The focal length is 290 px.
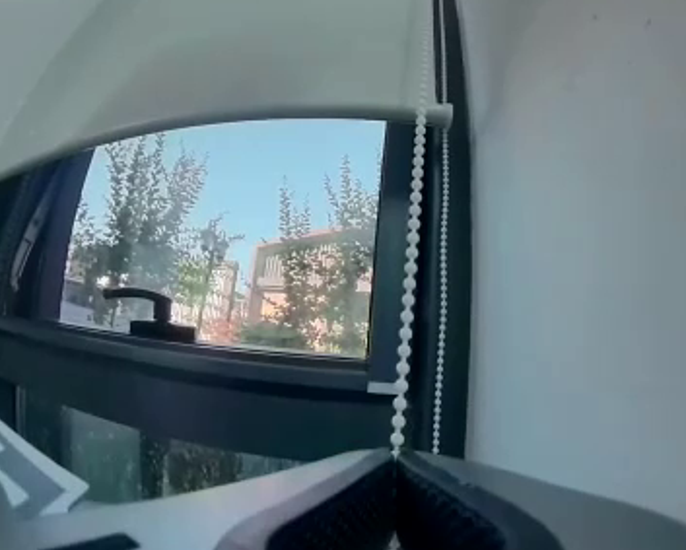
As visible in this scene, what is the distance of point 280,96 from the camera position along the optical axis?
255mm

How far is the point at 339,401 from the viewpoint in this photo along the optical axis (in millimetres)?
257

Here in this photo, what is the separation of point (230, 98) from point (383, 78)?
0.14 metres

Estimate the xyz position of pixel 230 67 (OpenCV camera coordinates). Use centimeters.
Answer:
(-12.3, -21.7, 27.9)

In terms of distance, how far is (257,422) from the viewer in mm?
263

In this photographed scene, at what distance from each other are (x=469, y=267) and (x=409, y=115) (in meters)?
0.14

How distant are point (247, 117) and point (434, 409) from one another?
29.3 centimetres

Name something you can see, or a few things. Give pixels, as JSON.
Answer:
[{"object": "window", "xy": [241, 255]}, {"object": "thin bead chain", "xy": [411, 267]}]

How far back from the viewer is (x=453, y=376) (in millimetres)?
200

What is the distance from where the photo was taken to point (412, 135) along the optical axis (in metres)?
0.31

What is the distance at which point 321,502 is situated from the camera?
0.210ft

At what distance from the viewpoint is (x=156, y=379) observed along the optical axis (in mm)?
287

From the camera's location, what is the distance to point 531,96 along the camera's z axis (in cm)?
12.8

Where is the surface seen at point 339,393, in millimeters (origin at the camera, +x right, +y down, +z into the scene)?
(-6, 105, 250)
